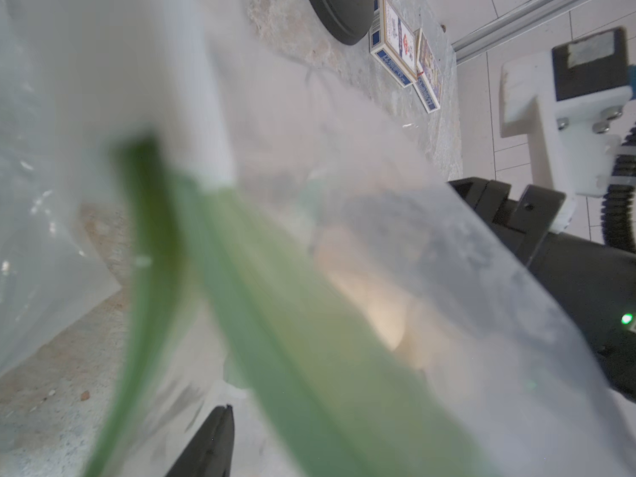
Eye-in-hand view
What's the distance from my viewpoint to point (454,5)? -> Maybe 0.565 meters.
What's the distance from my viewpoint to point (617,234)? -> Maybe 0.161 meters.
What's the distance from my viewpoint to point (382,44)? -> Maybe 0.332 meters.
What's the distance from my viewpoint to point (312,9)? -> Maybe 0.261 meters.
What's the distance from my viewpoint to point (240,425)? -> Maybe 0.164 meters.
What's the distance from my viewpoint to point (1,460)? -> Maybe 0.089 meters.
